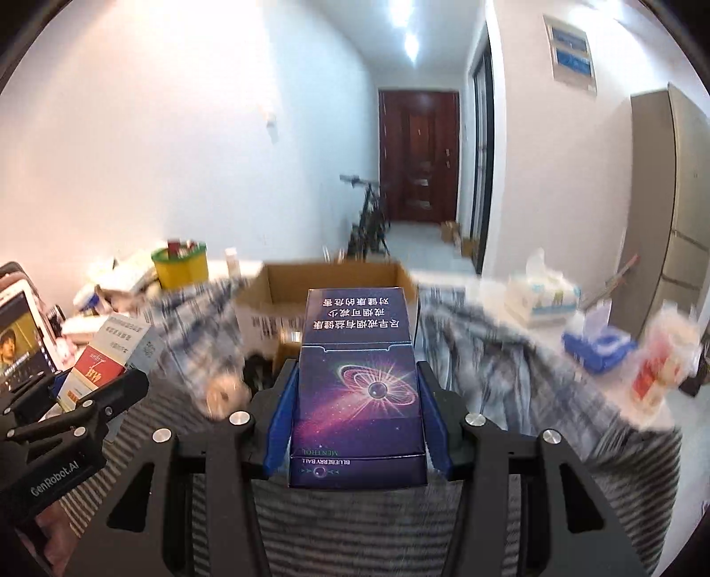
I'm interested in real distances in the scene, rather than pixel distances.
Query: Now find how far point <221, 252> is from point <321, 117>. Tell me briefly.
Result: roughly 1.43 m
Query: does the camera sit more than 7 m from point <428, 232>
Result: No.
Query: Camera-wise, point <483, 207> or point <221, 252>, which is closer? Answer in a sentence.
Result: That would be point <221, 252>.
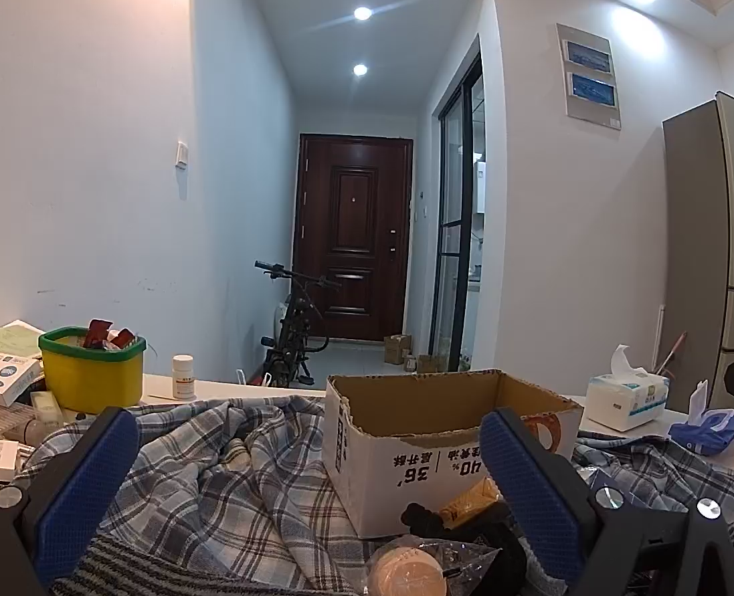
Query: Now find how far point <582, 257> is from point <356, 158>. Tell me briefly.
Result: roughly 3.08 m
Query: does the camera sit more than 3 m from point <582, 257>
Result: No.
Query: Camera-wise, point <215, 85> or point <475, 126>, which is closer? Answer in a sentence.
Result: That would be point <215, 85>.
